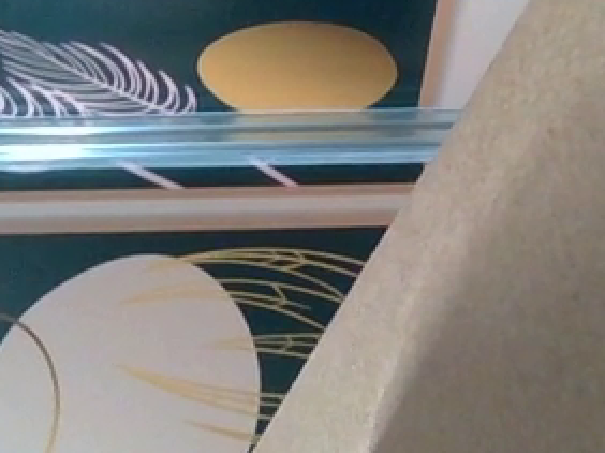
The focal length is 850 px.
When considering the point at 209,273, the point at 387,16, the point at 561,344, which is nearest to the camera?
the point at 561,344

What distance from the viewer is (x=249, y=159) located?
852mm

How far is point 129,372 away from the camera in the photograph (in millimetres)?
790

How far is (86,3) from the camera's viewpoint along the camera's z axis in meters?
0.68

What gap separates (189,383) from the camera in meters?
0.78

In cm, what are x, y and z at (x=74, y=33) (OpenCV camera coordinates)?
(-18.8, -16.0, 71.3)

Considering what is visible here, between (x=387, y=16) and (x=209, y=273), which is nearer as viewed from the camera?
(x=387, y=16)

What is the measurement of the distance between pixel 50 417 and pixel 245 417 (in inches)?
6.97

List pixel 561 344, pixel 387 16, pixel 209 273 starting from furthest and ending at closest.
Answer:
pixel 209 273
pixel 387 16
pixel 561 344

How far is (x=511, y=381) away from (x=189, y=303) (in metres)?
0.76

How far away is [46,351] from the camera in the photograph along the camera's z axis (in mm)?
801

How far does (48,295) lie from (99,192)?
11.3 centimetres

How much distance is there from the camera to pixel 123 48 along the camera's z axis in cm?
73.3

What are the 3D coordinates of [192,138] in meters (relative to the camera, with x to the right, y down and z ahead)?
(-0.108, -0.087, 0.848)

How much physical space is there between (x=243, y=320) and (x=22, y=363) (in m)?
0.21

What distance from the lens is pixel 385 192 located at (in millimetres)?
841

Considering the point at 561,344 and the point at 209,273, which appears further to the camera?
the point at 209,273

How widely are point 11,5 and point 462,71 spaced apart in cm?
38.5

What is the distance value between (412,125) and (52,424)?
1.442 feet

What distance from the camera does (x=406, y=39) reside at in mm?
720

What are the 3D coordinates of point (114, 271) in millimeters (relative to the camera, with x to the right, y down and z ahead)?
(-179, 43, 825)

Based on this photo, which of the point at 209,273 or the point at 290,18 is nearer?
the point at 290,18

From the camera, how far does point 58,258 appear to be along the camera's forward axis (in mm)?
832
